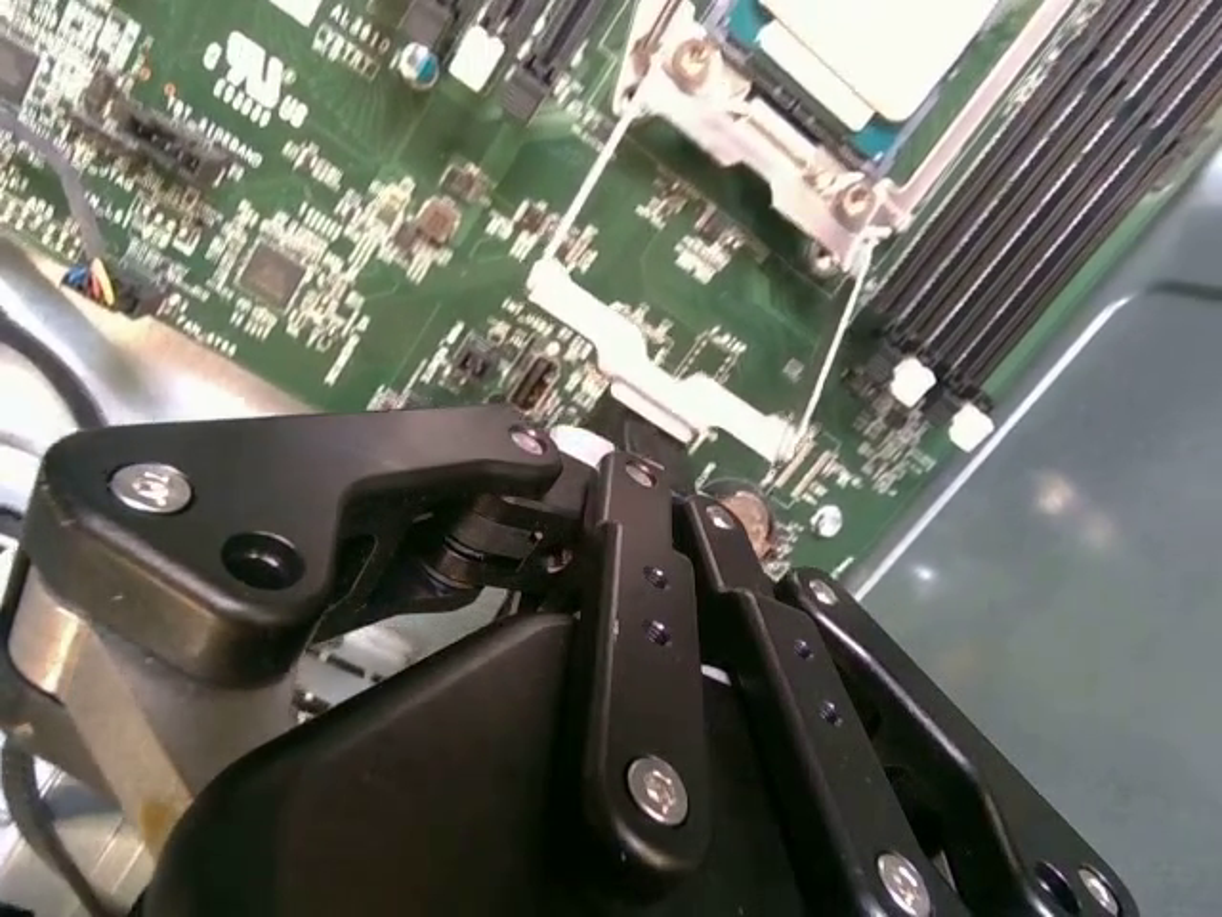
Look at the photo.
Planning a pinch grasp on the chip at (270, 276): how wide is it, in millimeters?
about 11 mm
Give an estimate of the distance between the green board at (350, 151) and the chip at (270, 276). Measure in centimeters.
about 3 cm
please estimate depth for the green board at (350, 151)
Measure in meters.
about 0.15 m
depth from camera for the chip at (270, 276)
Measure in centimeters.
about 16 cm
